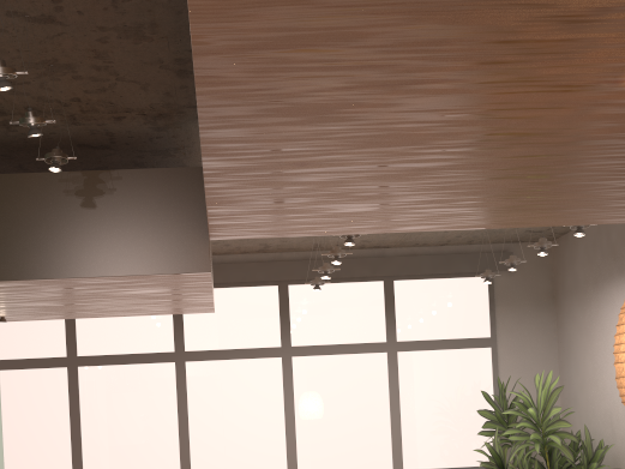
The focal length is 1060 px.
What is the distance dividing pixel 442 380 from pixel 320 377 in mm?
1176

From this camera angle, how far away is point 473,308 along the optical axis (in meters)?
10.3

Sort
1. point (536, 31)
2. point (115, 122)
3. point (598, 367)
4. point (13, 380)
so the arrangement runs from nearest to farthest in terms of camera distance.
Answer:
point (536, 31) < point (115, 122) < point (598, 367) < point (13, 380)

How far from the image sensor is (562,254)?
1022 cm

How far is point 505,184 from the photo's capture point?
4.78 meters

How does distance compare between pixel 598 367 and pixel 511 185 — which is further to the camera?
pixel 598 367

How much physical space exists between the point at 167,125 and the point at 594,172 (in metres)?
2.30

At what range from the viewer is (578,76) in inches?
130

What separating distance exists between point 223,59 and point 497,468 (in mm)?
7041

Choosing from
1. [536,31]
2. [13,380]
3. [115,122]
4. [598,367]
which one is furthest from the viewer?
[13,380]

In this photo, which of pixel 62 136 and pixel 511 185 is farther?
pixel 62 136

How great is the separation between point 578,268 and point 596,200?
4.60 metres

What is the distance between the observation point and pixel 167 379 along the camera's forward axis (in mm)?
9976

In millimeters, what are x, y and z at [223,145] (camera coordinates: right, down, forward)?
(-316, -309, 3866)

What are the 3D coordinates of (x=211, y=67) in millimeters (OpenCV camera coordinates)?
(-279, -452, 3040)

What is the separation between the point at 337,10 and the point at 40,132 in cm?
182

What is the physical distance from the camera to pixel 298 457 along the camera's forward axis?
9948mm

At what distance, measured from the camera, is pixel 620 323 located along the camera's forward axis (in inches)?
127

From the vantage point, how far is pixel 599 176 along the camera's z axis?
4.74 m

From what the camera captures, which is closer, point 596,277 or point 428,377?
point 596,277

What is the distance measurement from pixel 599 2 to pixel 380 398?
7663mm

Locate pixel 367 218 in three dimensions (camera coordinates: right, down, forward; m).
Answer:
(0.28, -0.07, 5.42)

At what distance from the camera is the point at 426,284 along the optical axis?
10336mm
